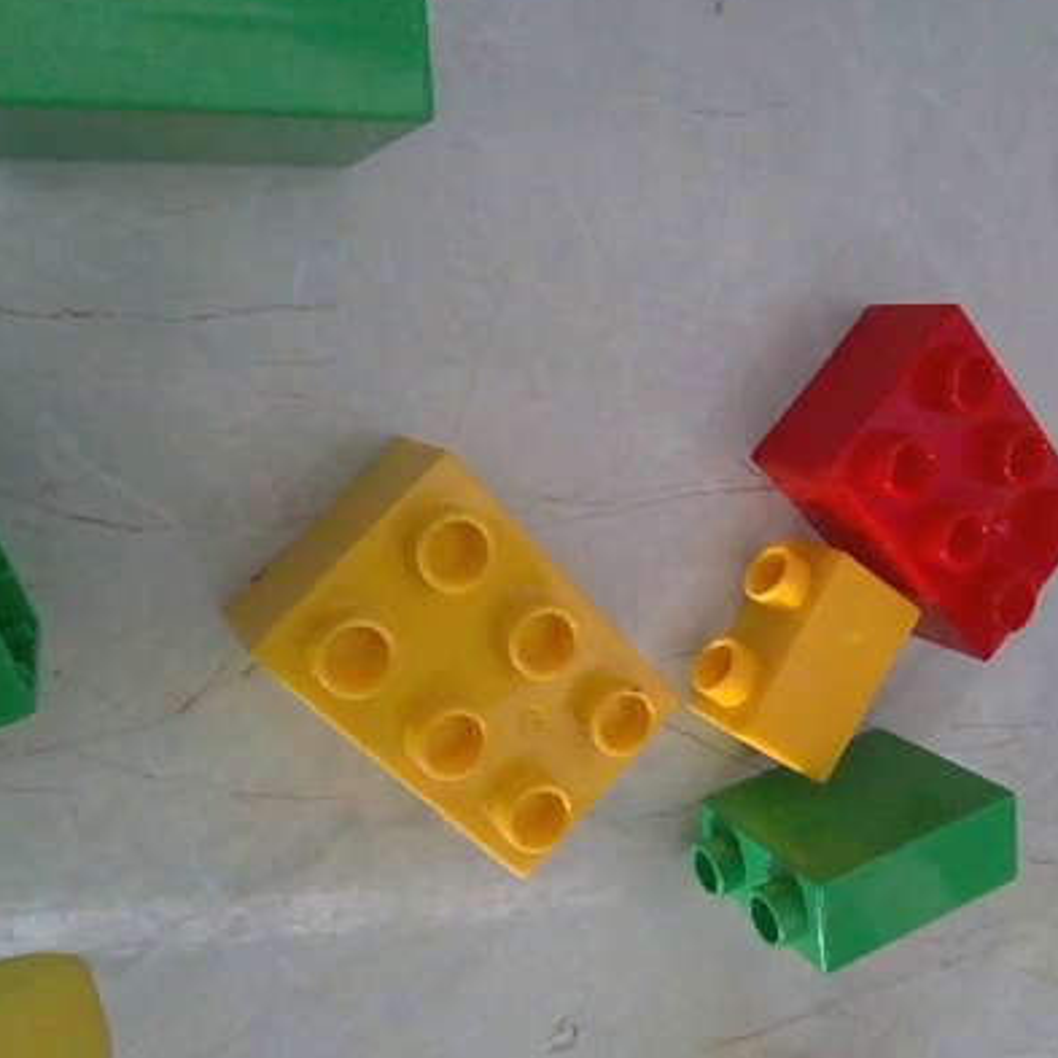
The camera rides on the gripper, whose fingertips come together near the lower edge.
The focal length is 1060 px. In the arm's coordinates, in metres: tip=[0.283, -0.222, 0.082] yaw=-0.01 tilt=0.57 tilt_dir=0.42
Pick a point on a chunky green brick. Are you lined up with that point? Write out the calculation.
Chunky green brick: at (103, 60)
Going straight down, the gripper lands at: (451, 829)
Gap right in the picture ≈ -0.031 m
Gap up in the picture ≈ 0.080 m
Picture right, in the arm's axes = (cos(yaw), sin(yaw)) = (cos(-0.01), sin(-0.01)) = (1.000, -0.010)
Picture up, in the arm's axes = (-sin(yaw), cos(yaw)) = (0.010, 1.000)
Move = gap right × picture right + gap up × picture up = -0.031 × (1.000, -0.010) + 0.080 × (0.010, 1.000) = (-0.030, 0.080) m
Target = tip + move = (0.283, -0.222) + (-0.030, 0.080) = (0.253, -0.142) m
Length of the move = √((-0.030)² + 0.080²) = 0.085 m
Lined up (within 0.02 m)? 0.085 ≥ 0.02, so no
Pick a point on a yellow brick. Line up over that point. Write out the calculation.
Yellow brick: at (413, 617)
Going straight down, the gripper lands at: (451, 829)
Gap right in the picture ≈ -0.003 m
Gap up in the picture ≈ 0.027 m
Picture right, in the arm's axes = (cos(yaw), sin(yaw)) = (cos(-0.01), sin(-0.01)) = (1.000, -0.010)
Picture up, in the arm's axes = (-sin(yaw), cos(yaw)) = (0.010, 1.000)
Move = gap right × picture right + gap up × picture up = -0.003 × (1.000, -0.010) + 0.027 × (0.010, 1.000) = (-0.003, 0.027) m
Target = tip + move = (0.283, -0.222) + (-0.003, 0.027) = (0.280, -0.195) m
Length of the move = √((-0.003)² + 0.027²) = 0.027 m
Lined up to begin with (within 0.02 m)? 0.027 ≥ 0.02, so no
